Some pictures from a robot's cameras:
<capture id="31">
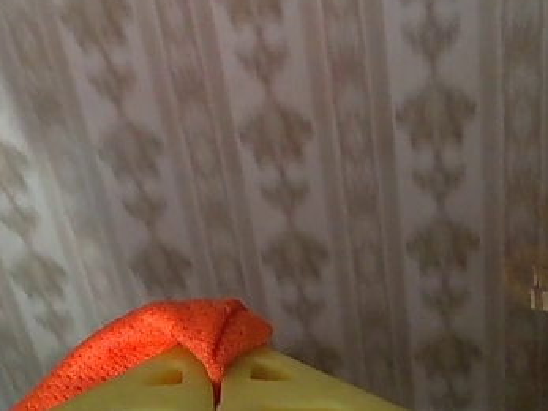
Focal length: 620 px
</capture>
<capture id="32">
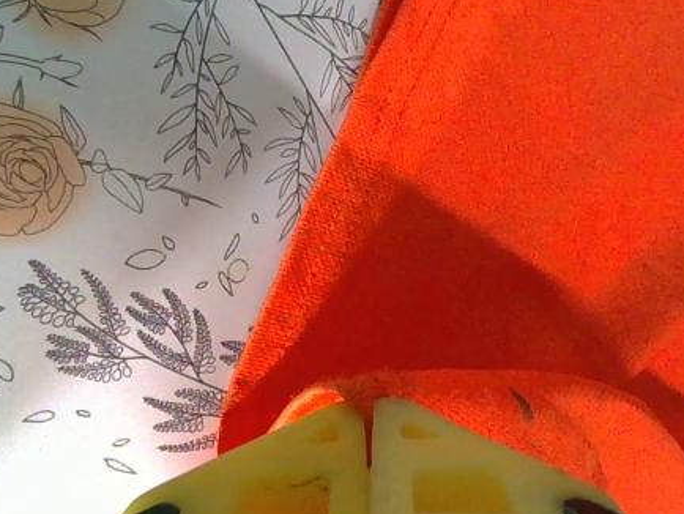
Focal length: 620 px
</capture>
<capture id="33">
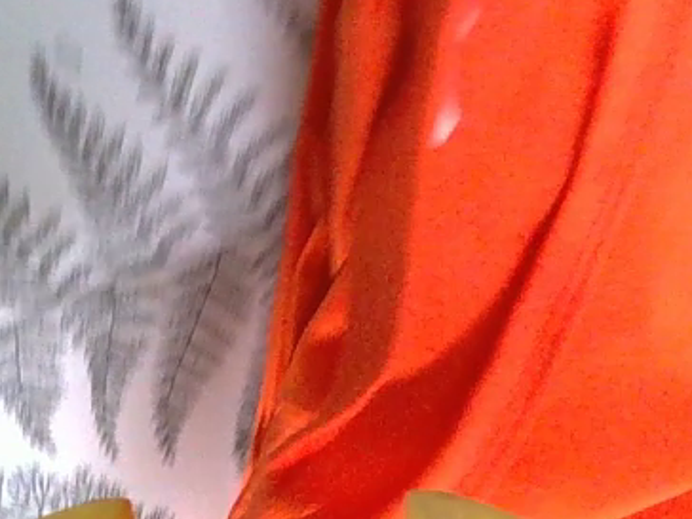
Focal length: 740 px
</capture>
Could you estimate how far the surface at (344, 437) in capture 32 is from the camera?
The depth is 8cm.
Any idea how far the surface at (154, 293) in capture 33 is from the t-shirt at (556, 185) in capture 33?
9cm or so.
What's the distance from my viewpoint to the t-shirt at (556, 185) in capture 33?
17cm from the camera.
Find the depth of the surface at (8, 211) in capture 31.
Estimated at 63cm.
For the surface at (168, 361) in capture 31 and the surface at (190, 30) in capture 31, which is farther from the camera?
the surface at (190, 30) in capture 31
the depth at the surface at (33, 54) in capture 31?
54cm, roughly.
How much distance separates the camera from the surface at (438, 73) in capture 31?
The camera is 53cm from the surface at (438, 73) in capture 31.
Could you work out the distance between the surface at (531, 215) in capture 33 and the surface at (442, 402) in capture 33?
Approximately 5cm.
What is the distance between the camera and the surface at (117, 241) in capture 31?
64cm from the camera.
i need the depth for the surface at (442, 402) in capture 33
It's 16cm away.
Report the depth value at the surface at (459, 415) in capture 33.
Maybe 16cm.
